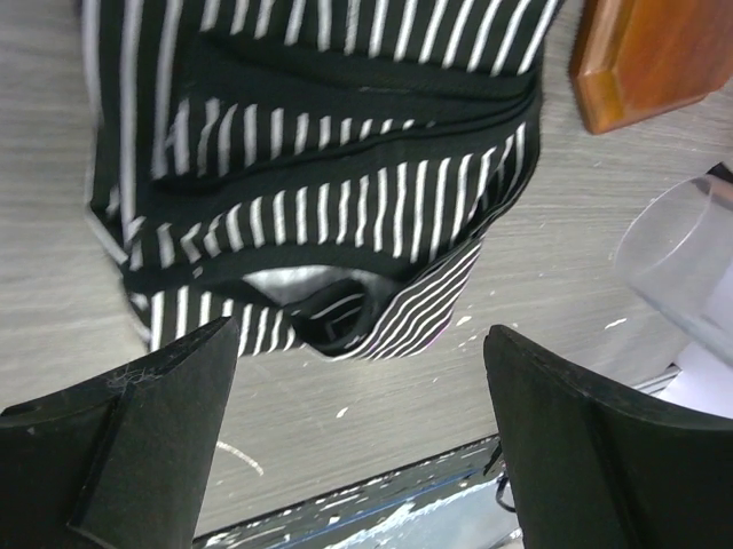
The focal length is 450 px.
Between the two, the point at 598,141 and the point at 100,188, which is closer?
the point at 100,188

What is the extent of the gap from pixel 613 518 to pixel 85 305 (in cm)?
18.4

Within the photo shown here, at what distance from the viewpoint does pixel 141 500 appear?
0.285 ft

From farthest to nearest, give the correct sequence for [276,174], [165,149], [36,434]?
[276,174] > [165,149] > [36,434]

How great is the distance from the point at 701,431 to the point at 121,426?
8.9cm

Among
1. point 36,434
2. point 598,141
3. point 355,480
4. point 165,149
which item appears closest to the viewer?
point 36,434

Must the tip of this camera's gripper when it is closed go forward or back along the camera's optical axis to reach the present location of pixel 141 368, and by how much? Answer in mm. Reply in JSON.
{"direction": "back", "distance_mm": 51}

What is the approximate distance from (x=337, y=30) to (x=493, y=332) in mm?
108

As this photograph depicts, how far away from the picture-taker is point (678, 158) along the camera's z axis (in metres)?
0.31

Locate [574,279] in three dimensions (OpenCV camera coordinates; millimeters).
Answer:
(163, 2, 352)

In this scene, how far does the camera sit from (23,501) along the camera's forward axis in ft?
0.20

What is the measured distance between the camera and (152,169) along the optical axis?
132mm

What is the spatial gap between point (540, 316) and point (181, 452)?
0.32 meters

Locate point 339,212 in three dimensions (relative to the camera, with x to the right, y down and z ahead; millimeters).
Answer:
(-11, -26, 184)

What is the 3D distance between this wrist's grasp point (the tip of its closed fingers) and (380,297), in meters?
0.07

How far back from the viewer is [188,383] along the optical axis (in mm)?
109

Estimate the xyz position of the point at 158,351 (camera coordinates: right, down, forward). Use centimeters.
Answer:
(-5.1, 1.9, 11.0)

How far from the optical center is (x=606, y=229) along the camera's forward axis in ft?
1.07

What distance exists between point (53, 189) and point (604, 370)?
1.853 feet

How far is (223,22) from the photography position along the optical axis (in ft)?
0.40

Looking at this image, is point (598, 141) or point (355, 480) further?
point (355, 480)

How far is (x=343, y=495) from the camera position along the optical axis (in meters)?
0.40

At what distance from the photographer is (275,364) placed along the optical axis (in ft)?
0.82

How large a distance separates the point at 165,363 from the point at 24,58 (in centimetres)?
9.4

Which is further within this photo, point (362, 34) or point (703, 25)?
point (703, 25)

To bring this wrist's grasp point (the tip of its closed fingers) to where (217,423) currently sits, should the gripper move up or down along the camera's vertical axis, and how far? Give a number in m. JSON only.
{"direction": "down", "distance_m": 0.026}

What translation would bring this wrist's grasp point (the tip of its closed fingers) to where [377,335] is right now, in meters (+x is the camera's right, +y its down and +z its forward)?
(0.007, 0.011, 0.065)
